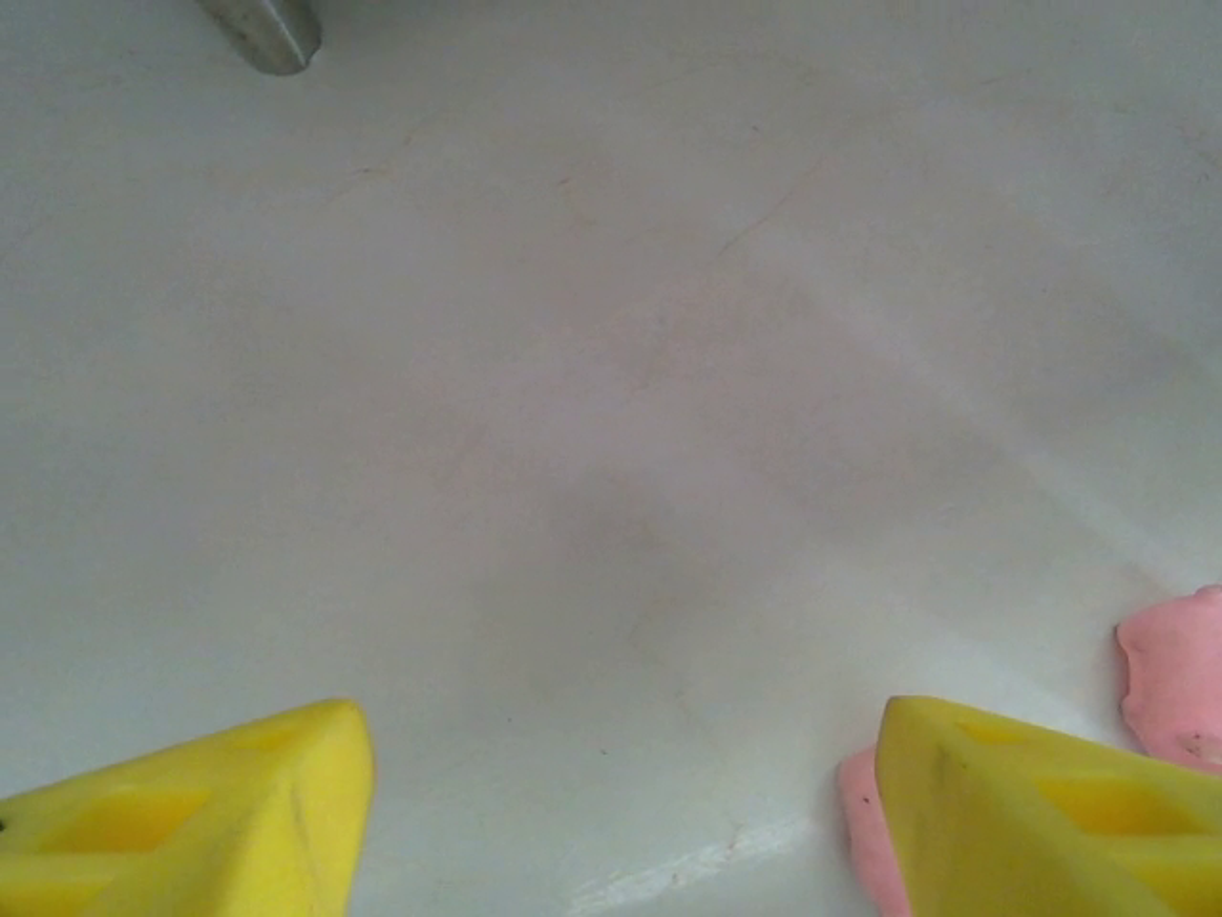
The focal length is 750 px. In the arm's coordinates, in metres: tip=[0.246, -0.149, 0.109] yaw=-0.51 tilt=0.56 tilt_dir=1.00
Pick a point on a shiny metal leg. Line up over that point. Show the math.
Shiny metal leg: at (273, 33)
Spot straight below the gripper: (609, 639)
Error right in the picture ≈ -0.083 m
Error up in the picture ≈ 0.150 m
Picture right, in the arm's axes = (cos(yaw), sin(yaw)) = (cos(-0.51), sin(-0.51)) = (0.873, -0.488)
Picture up, in the arm's axes = (-sin(yaw), cos(yaw)) = (0.488, 0.873)
Move = error right · picture right + error up · picture up = -0.083 · (0.873, -0.488) + 0.150 · (0.488, 0.873) = (0.001, 0.171) m
Target = tip + move = (0.246, -0.149) + (0.001, 0.171) = (0.247, 0.022) m
Length of the move = √(0.001² + 0.171²) = 0.171 m
Lined up to begin with (within 0.02 m)? 0.171 ≥ 0.02, so no
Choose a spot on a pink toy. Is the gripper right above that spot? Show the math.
Pink toy: at (1169, 640)
Spot straight below the gripper: (609, 639)
Error right in the picture ≈ 0.133 m
Error up in the picture ≈ -0.001 m
Picture right, in the arm's axes = (cos(yaw), sin(yaw)) = (cos(-0.51), sin(-0.51)) = (0.873, -0.488)
Picture up, in the arm's axes = (-sin(yaw), cos(yaw)) = (0.488, 0.873)
Move = error right · picture right + error up · picture up = 0.133 · (0.873, -0.488) + (-0.001) · (0.488, 0.873) = (0.116, -0.066) m
Target = tip + move = (0.246, -0.149) + (0.116, -0.066) = (0.362, -0.215) m
Length of the move = √(0.116² + (-0.066)²) = 0.133 m
Lined up (within 0.02 m)? 0.133 ≥ 0.02, so no
